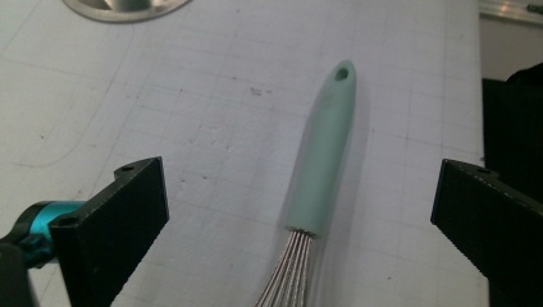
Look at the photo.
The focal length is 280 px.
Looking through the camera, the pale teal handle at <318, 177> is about sixteen centimetres away.
